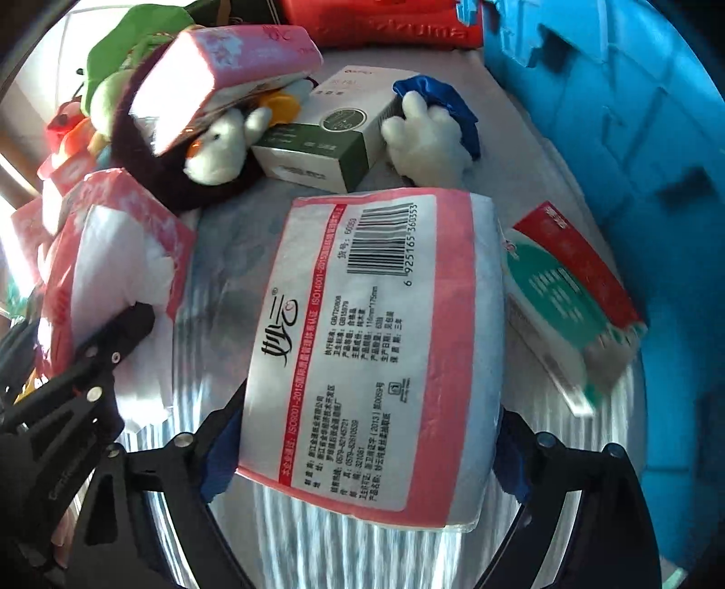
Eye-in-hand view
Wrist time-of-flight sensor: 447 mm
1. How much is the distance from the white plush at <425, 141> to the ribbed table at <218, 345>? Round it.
6 inches.
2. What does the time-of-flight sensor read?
The time-of-flight sensor reads 447 mm.
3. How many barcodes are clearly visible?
One
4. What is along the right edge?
A blue plastic crate
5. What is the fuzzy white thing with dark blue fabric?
It looks like a soft plush toy.
